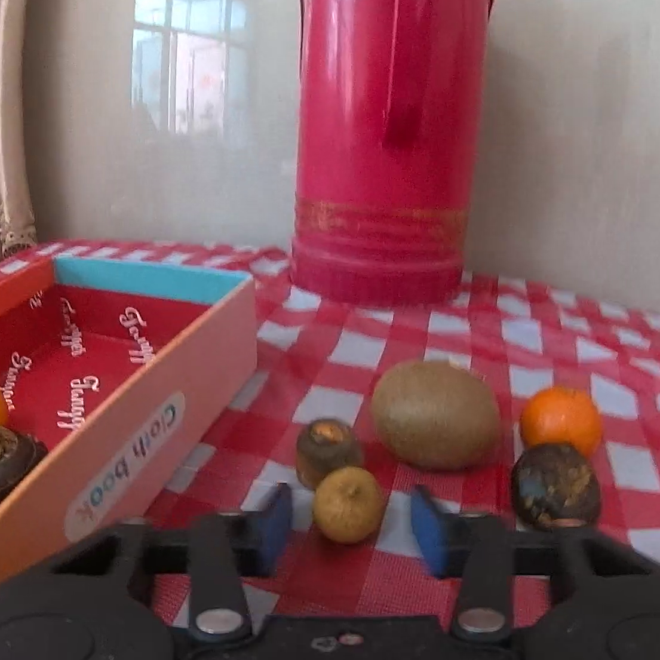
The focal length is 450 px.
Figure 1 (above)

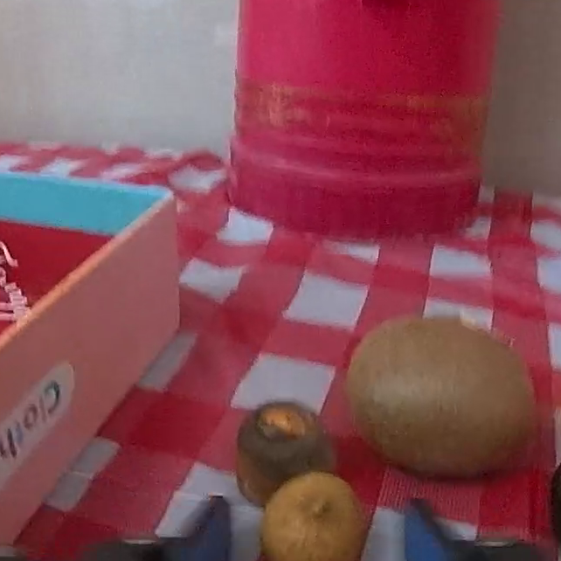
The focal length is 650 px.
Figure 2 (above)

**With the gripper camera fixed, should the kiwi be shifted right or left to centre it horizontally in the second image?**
Left.

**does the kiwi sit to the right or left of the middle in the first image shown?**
Right.

